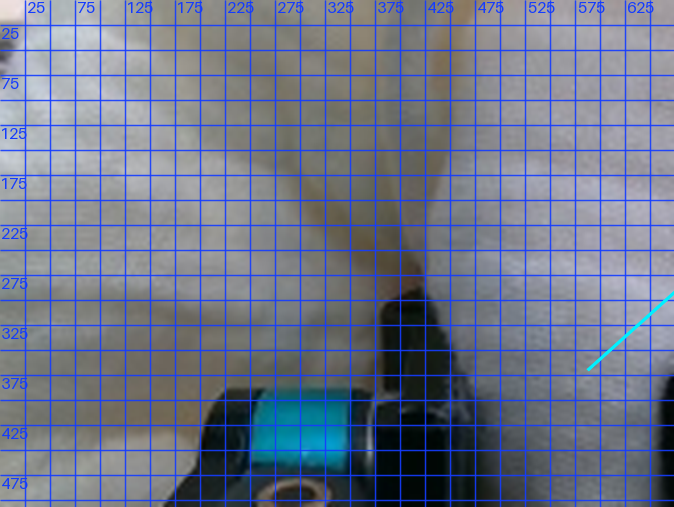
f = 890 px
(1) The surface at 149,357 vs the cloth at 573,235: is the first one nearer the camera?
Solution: No
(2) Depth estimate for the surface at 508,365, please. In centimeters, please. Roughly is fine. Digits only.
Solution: 8
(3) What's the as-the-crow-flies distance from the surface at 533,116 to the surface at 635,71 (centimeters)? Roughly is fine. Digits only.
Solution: 1
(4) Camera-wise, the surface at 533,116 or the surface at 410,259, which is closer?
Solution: surface at 533,116
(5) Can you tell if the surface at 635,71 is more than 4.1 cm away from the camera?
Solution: Yes
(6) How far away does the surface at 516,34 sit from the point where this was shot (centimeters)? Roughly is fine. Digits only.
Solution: 9
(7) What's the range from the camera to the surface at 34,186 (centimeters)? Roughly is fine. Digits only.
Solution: 10
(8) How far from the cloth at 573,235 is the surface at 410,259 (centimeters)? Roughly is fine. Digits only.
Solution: 4
